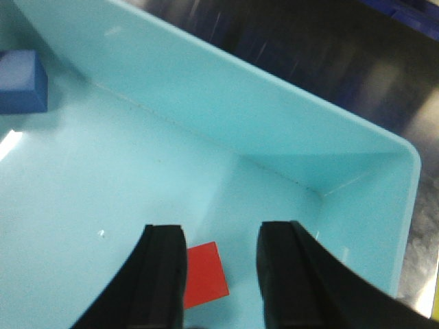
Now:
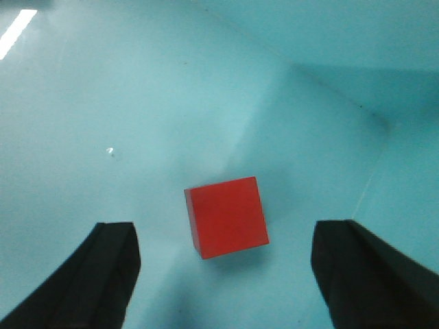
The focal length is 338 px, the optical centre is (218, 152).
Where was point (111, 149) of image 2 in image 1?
[102, 231]
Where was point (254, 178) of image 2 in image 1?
[214, 242]
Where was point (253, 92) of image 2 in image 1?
[212, 178]
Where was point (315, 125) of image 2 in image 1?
[264, 199]
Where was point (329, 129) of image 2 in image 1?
[275, 201]
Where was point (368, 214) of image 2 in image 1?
hidden
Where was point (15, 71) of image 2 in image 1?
[29, 177]
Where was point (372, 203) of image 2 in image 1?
hidden
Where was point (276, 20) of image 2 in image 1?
[222, 127]
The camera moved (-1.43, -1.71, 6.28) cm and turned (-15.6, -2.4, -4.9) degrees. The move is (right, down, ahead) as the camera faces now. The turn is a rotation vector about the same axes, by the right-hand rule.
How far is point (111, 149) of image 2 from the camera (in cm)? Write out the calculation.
In image 1: (102, 231)
Lens distortion: small
Corrected for the turn = (102, 231) rotated by (15.6, 2.4, 4.9) degrees = (118, 128)
Shift in y = 128 − 149 = -21 px
Pixels from centre = 128 − 152 = -24 px
Depth = (focal length × move down − pixels from centre × move ahead) / shift = (338 × (-1.71) − (-24) × 6.28) / (-21) = (-577.98 − (-150.72)) / (-21) = -427.26 / (-21) = 20.3 cm
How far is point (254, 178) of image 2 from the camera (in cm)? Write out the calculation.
In image 1: (214, 242)
Lens distortion: small
Corrected for the turn = (214, 242) rotated by (15.6, 2.4, 4.9) degrees = (225, 148)
Shift in y = 148 − 178 = -30 px
Pixels from centre = 148 − 152 = -4 px
Depth = (focal length × move down − pixels from centre × move ahead) / shift = (338 × (-1.71) − (-4) × 6.28) / (-30) = (-577.98 − (-25.12)) / (-30) = -552.86 / (-30) = 18.4 cm
